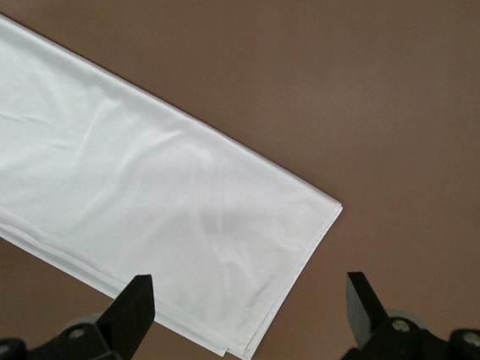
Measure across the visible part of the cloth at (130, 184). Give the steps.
Actual span ≈ 35.8 cm
Opposite edges: (80, 279), (173, 107)
Apparent span = √((173 - 80)² + (279 - 107)²) = 196 px
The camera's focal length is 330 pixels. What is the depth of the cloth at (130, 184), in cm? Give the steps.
Distance = focal length × actual span / apparent span = 330 × 35.8 / 196 = 60.3 cm
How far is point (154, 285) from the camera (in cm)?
59.2
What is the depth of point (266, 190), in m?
0.571
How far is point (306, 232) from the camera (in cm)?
57.4
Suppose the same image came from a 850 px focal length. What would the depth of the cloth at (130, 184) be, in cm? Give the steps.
Distance = focal length × actual span / apparent span = 850 × 35.8 / 196 = 155.3 cm
